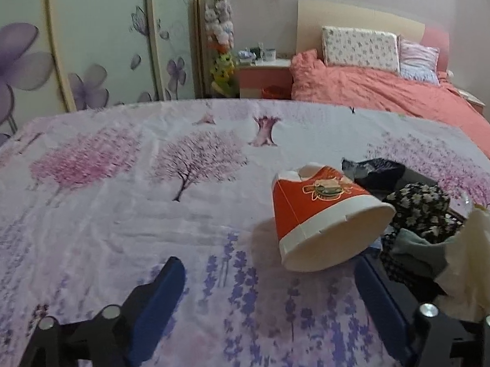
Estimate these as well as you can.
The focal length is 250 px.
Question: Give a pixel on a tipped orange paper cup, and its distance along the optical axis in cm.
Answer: column 323, row 222, 15.7 cm

